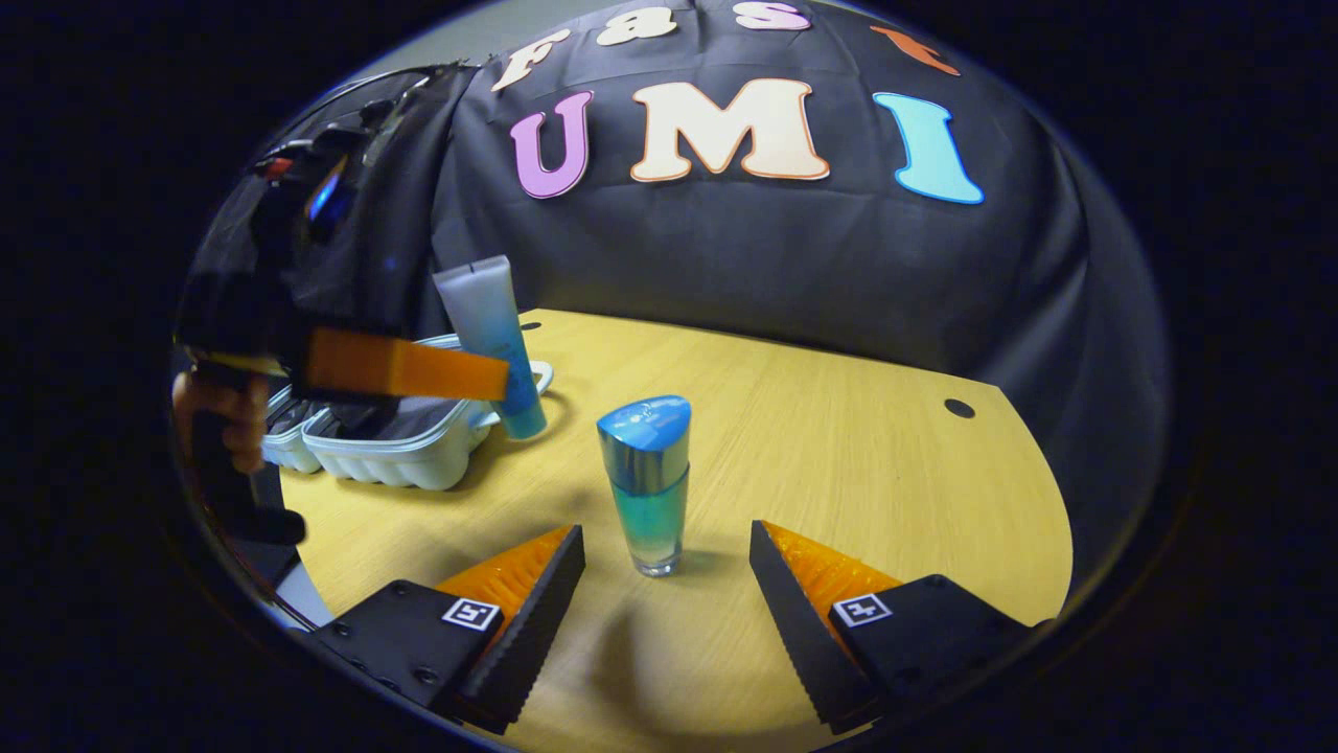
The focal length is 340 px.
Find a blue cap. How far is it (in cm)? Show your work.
Position in the image: (649, 481)
Edge pixels: (602, 454), (688, 439)
Size in pixels = sqrt((688 - 602)^2 + (454 - 439)^2) = 87 px
True size: about 3.9 cm
Distance from the camera = focal length * true size / size in pixels = 340 * 3.9 / 87 = 15.2 cm
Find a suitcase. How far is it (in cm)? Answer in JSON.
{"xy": [388, 443], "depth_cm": 21.2}
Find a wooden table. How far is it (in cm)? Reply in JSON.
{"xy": [836, 459], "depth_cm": 30.5}
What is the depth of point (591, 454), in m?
0.329
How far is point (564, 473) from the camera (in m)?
0.303
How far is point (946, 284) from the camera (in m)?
0.405
